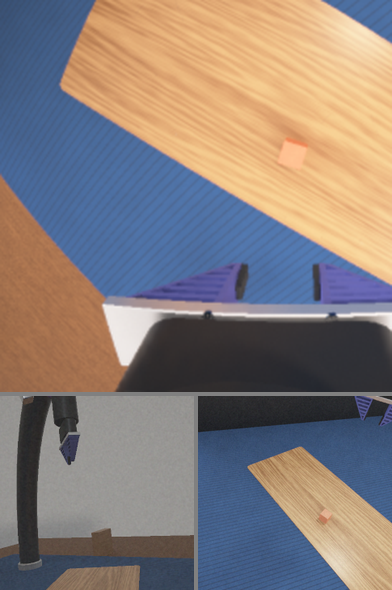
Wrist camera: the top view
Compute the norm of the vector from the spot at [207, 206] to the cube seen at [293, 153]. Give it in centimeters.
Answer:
about 13.7 cm
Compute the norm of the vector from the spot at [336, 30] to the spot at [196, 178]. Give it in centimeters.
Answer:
about 24.5 cm
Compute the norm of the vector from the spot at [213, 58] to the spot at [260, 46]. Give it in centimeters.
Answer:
about 5.6 cm
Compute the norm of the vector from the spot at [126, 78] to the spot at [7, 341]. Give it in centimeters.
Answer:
about 182.2 cm
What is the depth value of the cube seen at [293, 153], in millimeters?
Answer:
about 413 mm
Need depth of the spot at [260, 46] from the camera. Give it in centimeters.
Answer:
about 41.5 cm
